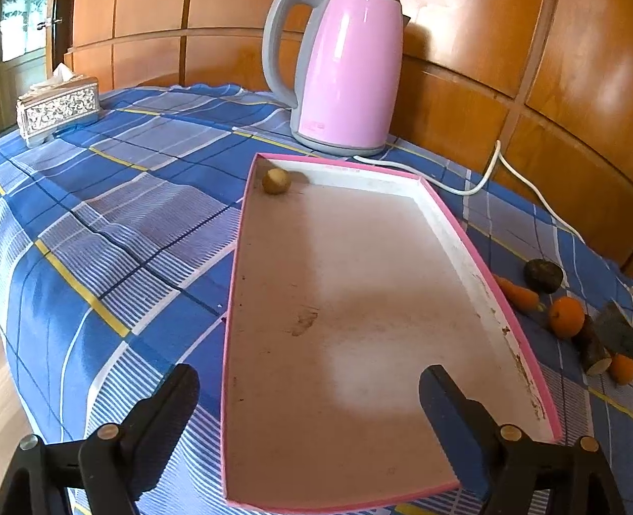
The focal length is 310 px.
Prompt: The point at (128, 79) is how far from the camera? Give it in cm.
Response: 73.0 cm, roughly.

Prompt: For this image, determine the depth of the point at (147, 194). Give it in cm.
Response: The camera is 27.2 cm from the point at (147, 194).

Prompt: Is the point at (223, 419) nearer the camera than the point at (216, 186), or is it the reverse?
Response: The point at (223, 419) is closer to the camera.

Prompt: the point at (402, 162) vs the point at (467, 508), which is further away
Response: The point at (402, 162) sits farther back.

